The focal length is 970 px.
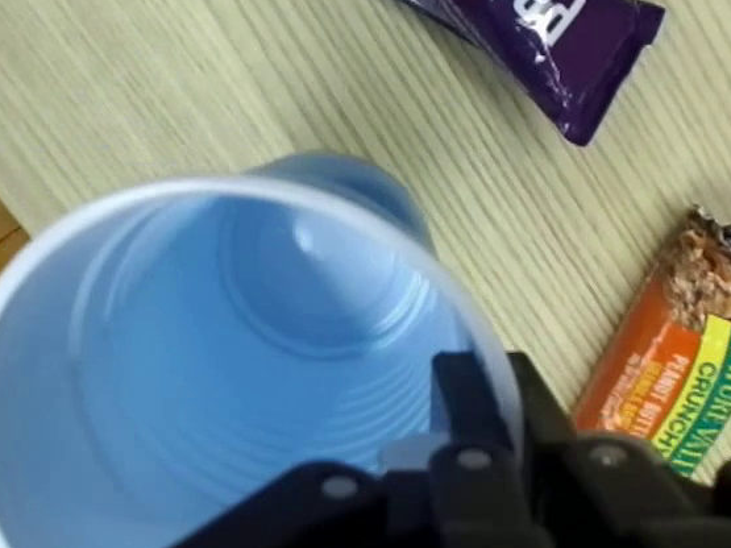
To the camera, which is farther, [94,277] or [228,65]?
[228,65]

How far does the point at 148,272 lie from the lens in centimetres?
21.9

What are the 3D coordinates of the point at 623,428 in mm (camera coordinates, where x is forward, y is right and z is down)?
(316, 83, 50)

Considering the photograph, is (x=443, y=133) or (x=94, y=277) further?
(x=443, y=133)

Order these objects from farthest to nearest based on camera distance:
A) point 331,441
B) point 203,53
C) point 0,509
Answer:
point 203,53 → point 331,441 → point 0,509

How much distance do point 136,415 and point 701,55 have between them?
20.0 cm

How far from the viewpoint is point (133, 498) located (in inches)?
7.76

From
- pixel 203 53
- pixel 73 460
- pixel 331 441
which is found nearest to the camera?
pixel 73 460

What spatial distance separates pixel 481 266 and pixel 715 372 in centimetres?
8.0

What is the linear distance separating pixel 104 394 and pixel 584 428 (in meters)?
0.18

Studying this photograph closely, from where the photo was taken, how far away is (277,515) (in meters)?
0.11

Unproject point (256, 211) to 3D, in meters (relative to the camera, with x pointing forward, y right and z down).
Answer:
(0.259, -0.030, -0.017)

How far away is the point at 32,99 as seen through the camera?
317 mm

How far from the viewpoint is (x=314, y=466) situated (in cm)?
12.2

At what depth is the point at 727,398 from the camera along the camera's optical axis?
1.011ft

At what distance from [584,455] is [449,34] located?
0.648ft

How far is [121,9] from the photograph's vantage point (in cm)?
30.5

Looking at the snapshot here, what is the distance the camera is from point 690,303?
300 millimetres

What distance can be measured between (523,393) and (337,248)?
4.70 inches

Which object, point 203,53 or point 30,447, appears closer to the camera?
point 30,447

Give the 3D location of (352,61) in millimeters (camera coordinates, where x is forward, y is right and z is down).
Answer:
(305, -5, -66)

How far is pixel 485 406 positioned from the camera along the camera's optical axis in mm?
145
